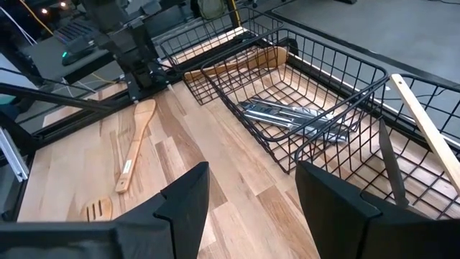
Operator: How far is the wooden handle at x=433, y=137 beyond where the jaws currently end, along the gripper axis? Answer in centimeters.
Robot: Around 15.4 cm to go.
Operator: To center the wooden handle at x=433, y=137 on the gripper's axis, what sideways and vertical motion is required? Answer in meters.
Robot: Move 0.223 m right and 0.047 m down.
